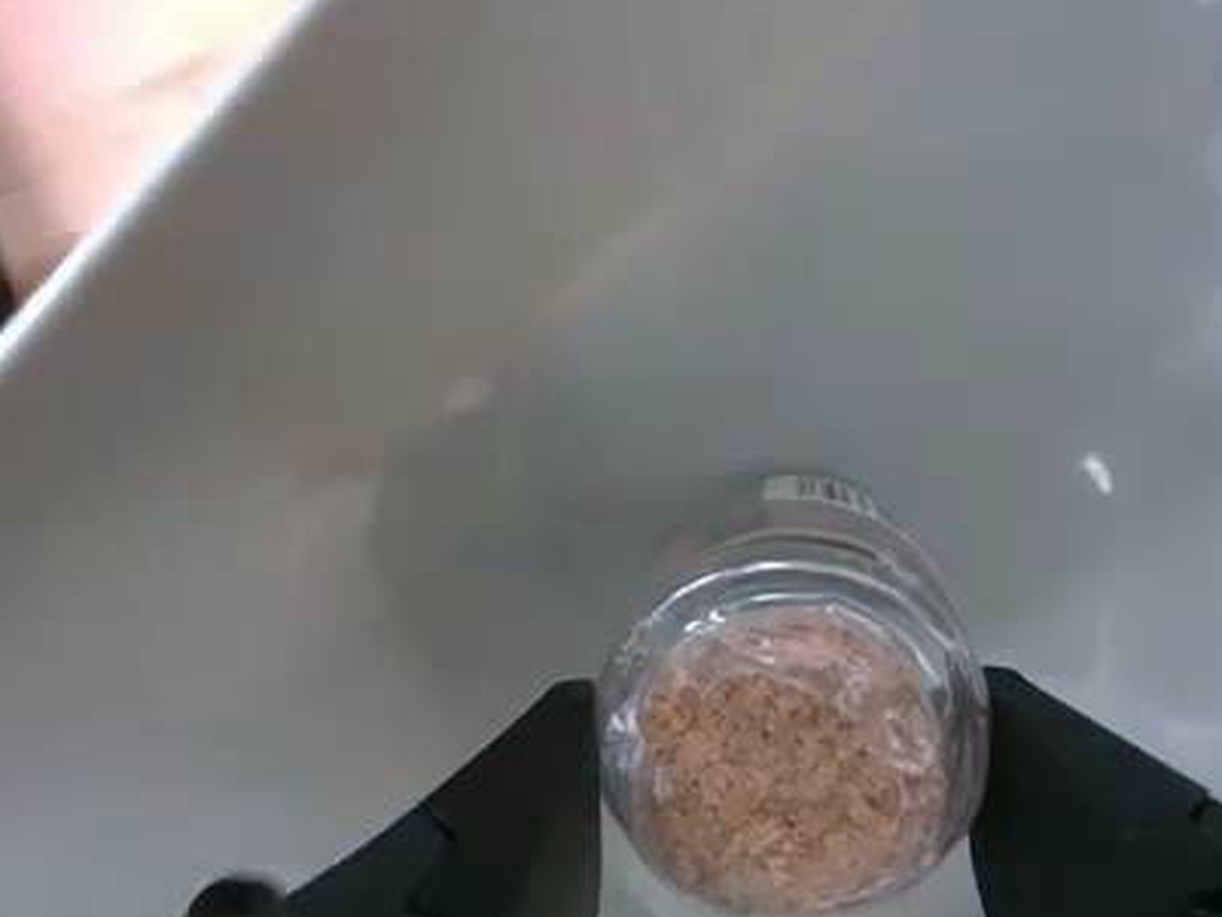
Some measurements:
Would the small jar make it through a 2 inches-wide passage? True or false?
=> true
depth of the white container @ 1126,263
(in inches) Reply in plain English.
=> That's 5 inches.
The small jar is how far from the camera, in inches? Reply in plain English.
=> I'd estimate 3 inches.
